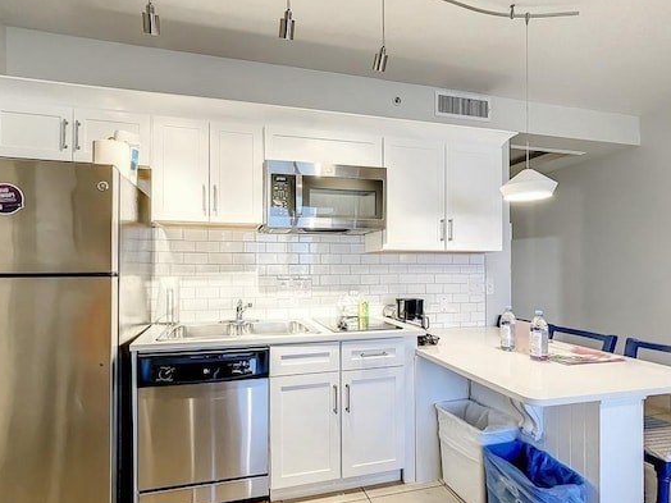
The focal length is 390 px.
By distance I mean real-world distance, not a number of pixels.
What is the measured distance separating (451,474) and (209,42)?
121 inches

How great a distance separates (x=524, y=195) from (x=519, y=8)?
1083 mm

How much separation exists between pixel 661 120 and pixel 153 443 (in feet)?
15.8

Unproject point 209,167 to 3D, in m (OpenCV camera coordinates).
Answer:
(-0.76, -0.51, 2.34)

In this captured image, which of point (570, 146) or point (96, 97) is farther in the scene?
point (570, 146)

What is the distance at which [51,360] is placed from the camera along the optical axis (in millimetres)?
1656

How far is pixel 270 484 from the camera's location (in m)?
2.15

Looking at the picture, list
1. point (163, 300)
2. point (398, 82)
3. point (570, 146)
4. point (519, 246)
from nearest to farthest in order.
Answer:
1. point (163, 300)
2. point (398, 82)
3. point (570, 146)
4. point (519, 246)

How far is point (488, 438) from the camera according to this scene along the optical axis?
206 cm

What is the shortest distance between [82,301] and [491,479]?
2080 millimetres

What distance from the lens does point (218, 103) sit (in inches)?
88.3

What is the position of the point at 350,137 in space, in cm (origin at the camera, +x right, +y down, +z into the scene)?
(9, -75, 260)

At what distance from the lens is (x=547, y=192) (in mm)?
2049

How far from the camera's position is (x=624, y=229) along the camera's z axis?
4055mm

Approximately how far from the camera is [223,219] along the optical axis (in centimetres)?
236

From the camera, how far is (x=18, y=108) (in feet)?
6.81

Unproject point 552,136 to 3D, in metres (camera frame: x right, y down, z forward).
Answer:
(1.92, -1.02, 3.56)

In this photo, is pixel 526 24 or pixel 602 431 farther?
pixel 526 24

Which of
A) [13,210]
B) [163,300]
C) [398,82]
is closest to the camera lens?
[13,210]

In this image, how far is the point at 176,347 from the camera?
198 centimetres

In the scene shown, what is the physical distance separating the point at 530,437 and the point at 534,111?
271 cm

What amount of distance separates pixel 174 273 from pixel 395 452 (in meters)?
1.79

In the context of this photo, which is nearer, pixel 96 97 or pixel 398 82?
pixel 96 97
